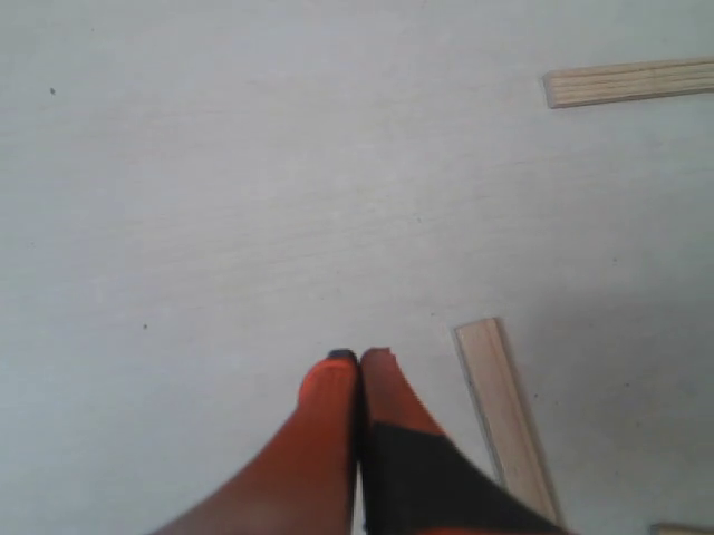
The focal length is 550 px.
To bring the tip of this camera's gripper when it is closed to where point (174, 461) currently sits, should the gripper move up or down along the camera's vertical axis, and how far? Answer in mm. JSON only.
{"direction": "down", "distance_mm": 58}

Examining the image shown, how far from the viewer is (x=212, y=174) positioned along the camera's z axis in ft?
0.817

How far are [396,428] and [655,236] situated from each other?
25.4cm

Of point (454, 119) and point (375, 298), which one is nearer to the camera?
point (375, 298)

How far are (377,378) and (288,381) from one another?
148 millimetres

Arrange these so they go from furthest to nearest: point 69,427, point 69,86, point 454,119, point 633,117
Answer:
point 633,117, point 454,119, point 69,86, point 69,427

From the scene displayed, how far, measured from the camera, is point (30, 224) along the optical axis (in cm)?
23.1

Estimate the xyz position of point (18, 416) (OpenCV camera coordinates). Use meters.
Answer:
(-0.132, 0.068, 0.218)

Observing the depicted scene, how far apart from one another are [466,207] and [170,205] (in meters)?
0.139

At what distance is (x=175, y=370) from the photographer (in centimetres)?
23.2

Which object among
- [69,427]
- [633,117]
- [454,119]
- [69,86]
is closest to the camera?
[69,427]

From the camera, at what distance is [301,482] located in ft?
0.228

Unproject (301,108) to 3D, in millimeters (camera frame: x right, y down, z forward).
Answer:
(-26, -64, 263)

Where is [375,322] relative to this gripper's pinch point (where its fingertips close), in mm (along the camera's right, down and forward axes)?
(8, 5, 132)

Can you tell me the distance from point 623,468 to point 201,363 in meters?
0.202

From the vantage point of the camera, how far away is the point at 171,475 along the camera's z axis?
8.85 inches

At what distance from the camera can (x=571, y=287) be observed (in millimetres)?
274

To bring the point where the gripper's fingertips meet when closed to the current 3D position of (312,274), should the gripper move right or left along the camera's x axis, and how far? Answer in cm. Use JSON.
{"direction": "left", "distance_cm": 2.1}

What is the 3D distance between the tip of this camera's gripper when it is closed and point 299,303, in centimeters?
13.0

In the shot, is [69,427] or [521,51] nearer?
[69,427]

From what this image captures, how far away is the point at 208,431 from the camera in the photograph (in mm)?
230

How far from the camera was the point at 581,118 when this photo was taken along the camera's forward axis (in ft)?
0.958

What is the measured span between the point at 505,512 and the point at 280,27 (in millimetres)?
251

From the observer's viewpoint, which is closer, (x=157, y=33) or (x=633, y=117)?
(x=157, y=33)

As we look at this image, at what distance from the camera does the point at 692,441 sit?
0.271 meters

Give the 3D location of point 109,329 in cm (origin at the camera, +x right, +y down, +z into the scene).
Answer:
(-10.2, 3.6, 23.0)

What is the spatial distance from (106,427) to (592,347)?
0.730 feet
